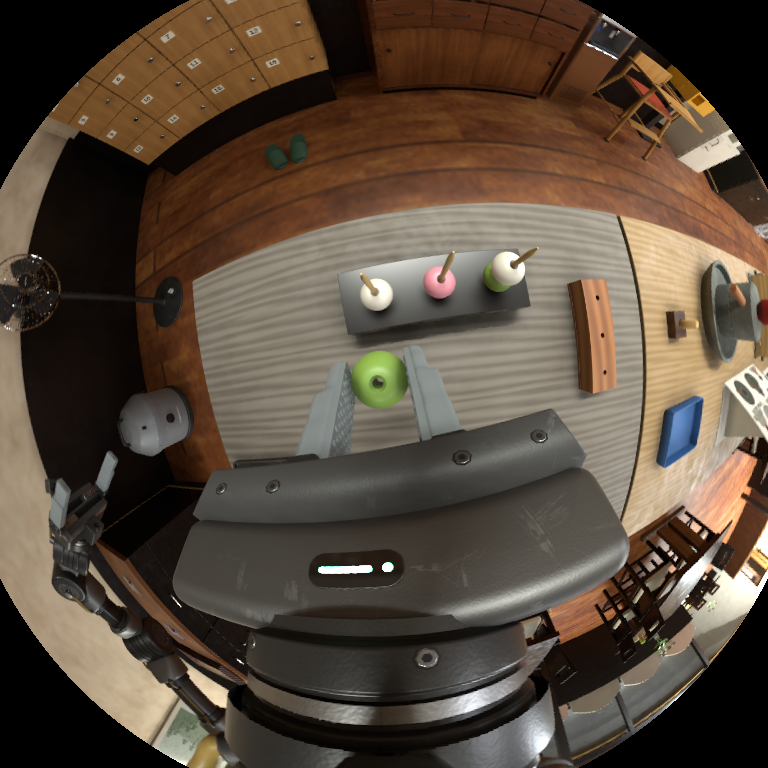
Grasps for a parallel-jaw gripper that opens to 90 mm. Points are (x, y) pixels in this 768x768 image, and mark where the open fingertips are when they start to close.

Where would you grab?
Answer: [[683, 309], [687, 339]]

